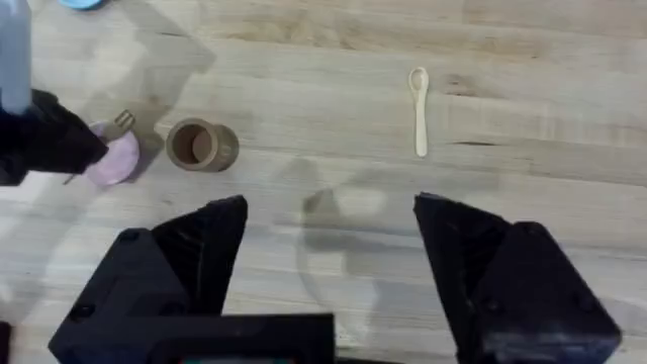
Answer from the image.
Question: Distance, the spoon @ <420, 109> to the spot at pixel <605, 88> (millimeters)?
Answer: approx 235 millimeters

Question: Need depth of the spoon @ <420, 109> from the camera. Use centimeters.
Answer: About 46.0 centimeters.

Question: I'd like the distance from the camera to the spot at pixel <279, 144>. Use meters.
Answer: That's 0.462 meters.

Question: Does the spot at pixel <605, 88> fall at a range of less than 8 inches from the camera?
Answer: no

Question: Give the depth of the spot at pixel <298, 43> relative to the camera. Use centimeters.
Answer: I'd say 46.5 centimeters.

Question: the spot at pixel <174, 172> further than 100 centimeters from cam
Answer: no

